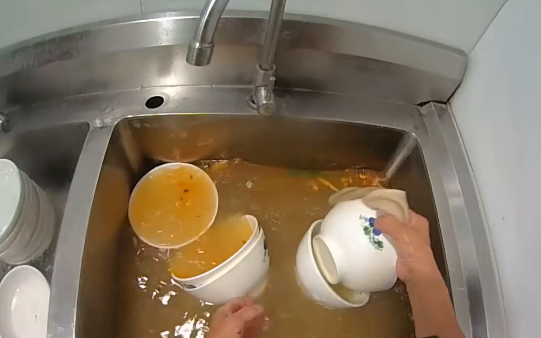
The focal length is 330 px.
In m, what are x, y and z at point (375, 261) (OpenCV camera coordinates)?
(0.155, 0.134, 0.451)

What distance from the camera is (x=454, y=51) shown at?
50.7cm

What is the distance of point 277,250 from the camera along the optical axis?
55.4cm

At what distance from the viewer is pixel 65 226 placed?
1.292ft

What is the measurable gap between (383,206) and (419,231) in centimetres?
6.3

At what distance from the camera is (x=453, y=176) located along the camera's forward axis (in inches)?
18.47

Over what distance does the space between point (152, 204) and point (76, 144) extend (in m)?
0.181

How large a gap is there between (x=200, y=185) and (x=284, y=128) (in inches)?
7.24

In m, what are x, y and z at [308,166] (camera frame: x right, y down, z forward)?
(0.073, -0.004, 0.632)

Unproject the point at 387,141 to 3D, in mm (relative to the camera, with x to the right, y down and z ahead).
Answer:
(224, -60, 610)

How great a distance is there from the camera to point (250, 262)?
484mm

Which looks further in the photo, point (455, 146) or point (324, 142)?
point (324, 142)

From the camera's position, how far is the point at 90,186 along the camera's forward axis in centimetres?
42.5

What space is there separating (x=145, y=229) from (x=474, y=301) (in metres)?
0.546

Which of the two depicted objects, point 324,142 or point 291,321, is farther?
point 324,142

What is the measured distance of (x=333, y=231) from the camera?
48.4cm

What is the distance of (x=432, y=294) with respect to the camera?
348mm

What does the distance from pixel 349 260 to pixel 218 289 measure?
0.203 metres

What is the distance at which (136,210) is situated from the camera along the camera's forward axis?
56.0cm

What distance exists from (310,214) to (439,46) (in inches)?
15.69
